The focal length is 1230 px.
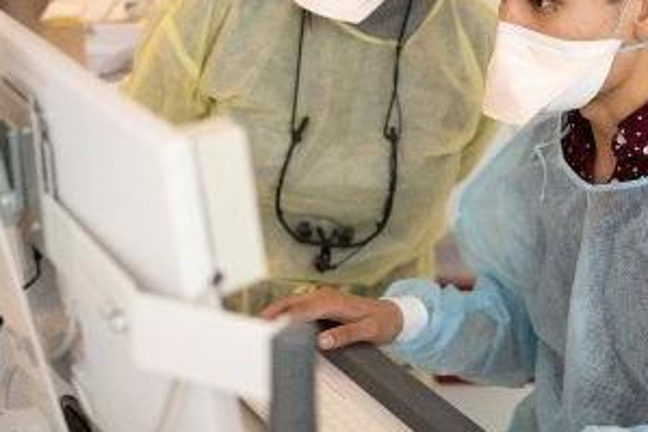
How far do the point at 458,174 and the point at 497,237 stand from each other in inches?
14.2

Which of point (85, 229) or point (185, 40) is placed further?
point (185, 40)

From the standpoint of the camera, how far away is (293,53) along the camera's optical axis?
1517 millimetres

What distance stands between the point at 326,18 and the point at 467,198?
333 millimetres

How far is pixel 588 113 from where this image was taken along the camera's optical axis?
113 cm

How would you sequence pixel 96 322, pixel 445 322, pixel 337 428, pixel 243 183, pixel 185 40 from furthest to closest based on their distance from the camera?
pixel 185 40
pixel 445 322
pixel 337 428
pixel 96 322
pixel 243 183

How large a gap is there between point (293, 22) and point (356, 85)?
0.11 metres

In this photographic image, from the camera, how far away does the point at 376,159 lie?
1532 mm

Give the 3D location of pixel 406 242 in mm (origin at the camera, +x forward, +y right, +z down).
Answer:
(1579, 106, 33)

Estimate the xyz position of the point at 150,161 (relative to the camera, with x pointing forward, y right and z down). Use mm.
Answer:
(583, -81, -26)

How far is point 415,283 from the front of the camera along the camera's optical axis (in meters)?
1.28

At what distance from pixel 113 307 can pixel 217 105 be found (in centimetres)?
88

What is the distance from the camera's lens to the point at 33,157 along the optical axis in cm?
76

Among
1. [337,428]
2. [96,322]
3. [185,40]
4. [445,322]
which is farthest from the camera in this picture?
[185,40]

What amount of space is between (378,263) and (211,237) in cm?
99

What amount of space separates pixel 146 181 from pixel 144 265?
0.19 ft

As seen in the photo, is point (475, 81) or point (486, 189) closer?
point (486, 189)

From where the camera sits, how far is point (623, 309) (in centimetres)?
109

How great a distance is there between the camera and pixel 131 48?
228 centimetres

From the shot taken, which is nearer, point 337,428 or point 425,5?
point 337,428

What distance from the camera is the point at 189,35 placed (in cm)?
152

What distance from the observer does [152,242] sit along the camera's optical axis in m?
0.61

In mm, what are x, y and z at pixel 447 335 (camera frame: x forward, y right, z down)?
(1254, 126, 121)
